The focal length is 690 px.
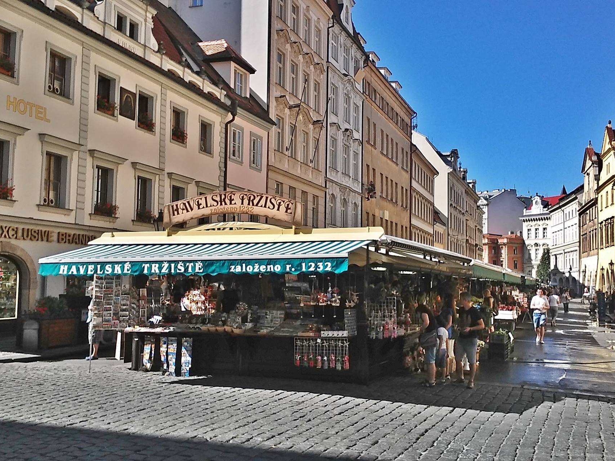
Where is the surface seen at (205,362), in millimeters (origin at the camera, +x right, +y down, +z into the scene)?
(-2039, 2645, 13985)

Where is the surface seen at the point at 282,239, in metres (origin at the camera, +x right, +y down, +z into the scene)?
(-0.49, 0.18, 13.53)

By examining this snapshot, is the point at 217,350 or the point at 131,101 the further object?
the point at 131,101

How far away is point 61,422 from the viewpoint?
8784mm

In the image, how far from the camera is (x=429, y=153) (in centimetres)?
7378

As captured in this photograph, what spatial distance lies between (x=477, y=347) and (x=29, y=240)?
12695 millimetres

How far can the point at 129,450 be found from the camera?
7.39 metres

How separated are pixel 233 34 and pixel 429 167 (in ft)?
125

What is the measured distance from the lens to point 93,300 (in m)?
14.8

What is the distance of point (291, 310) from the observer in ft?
47.6

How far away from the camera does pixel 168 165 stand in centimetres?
2576

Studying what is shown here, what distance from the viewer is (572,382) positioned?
13.3 m

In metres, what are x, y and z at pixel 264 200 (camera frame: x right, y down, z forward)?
(-0.96, -0.67, 15.39)

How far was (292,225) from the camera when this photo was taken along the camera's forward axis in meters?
16.3

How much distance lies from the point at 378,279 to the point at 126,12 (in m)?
14.6

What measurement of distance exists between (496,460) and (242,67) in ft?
87.6

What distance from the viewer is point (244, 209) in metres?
15.4

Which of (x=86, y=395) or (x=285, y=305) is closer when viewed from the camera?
(x=86, y=395)

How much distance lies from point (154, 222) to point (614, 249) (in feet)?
151

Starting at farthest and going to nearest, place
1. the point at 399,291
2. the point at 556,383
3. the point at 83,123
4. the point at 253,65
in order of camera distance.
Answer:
the point at 253,65 > the point at 83,123 > the point at 399,291 > the point at 556,383

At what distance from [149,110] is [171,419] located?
17.6 metres

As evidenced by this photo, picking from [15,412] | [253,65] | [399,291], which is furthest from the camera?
[253,65]
